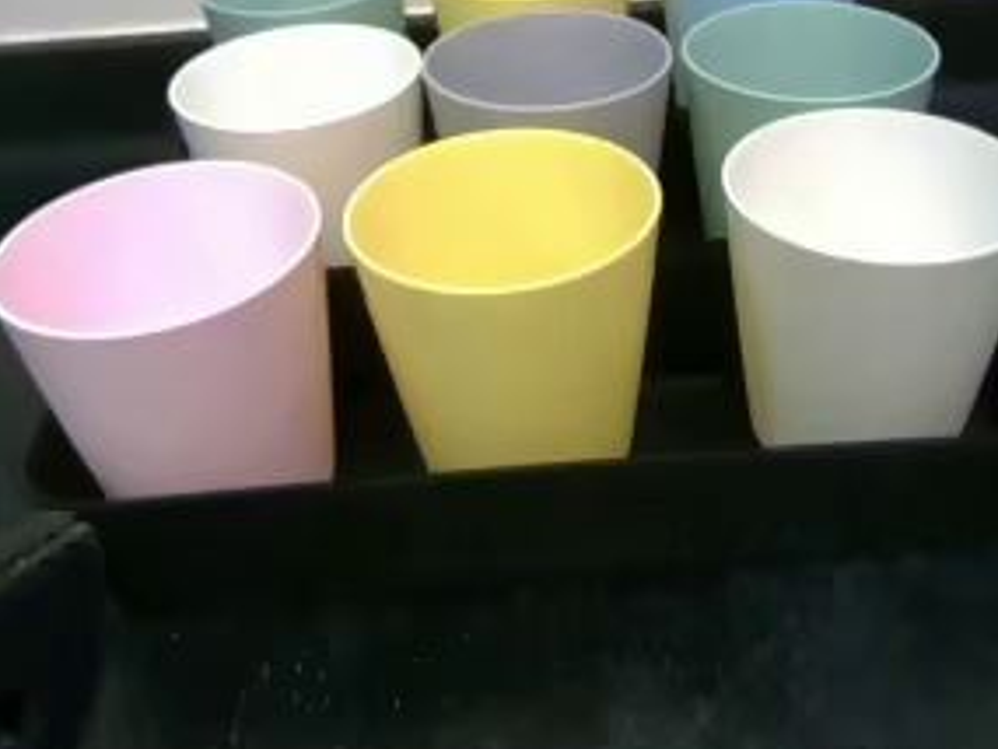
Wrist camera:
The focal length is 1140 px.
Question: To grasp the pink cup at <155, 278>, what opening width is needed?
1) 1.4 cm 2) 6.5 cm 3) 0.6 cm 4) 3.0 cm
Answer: 2

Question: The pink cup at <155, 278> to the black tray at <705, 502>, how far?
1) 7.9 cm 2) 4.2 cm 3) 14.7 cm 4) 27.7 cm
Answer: 3

